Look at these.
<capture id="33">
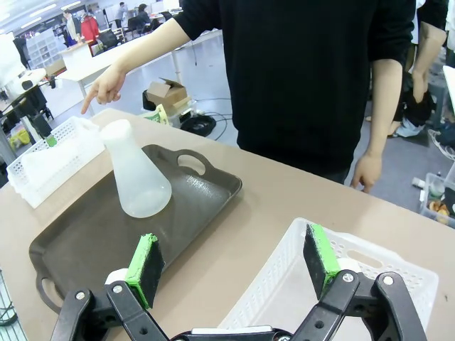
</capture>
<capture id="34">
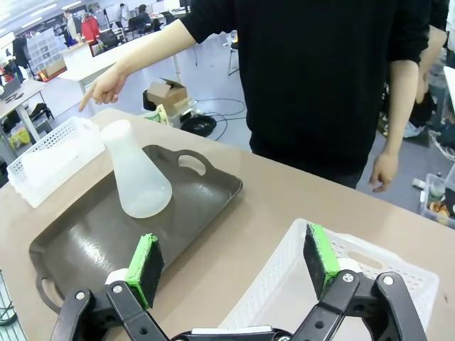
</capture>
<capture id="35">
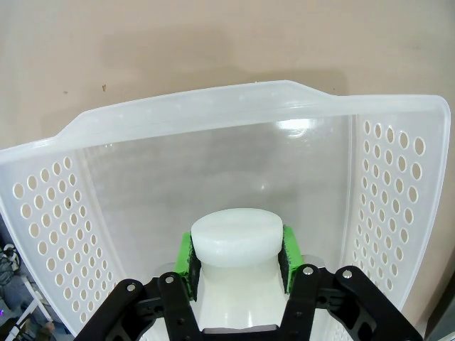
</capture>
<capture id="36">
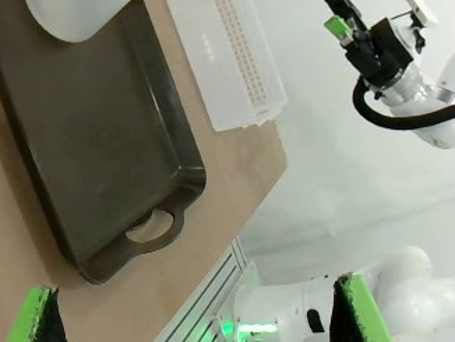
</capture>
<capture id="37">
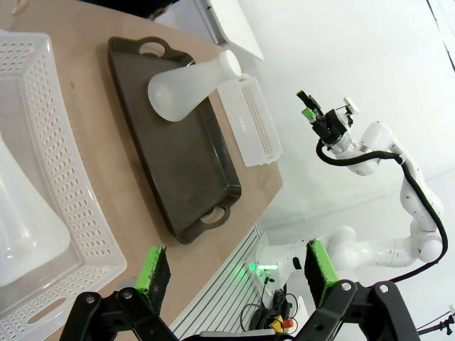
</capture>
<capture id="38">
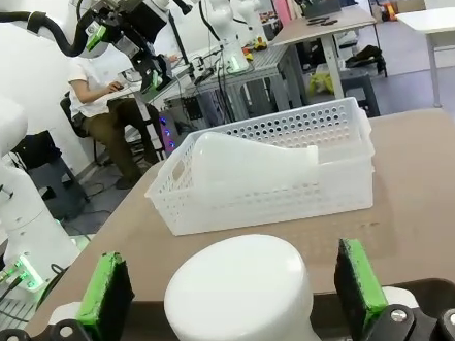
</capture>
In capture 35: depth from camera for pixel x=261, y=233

It's roughly 13.6 cm from the lens.

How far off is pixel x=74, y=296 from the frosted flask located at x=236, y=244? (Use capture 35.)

Close to 11.5 cm.

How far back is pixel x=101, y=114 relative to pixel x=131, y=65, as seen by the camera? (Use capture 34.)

31.5 cm farther.

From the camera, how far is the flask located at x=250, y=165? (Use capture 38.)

48.6 cm.

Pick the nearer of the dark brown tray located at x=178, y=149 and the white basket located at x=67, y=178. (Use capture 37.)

That's the white basket.

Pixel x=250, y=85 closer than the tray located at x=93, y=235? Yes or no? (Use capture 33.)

No.

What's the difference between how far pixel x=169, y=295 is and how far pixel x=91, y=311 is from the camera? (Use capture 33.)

26.6 cm behind.

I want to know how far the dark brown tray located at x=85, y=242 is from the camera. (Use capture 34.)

The camera is 43.6 cm from the dark brown tray located at x=85, y=242.

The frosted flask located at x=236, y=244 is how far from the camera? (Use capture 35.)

Depth: 13.3 cm.

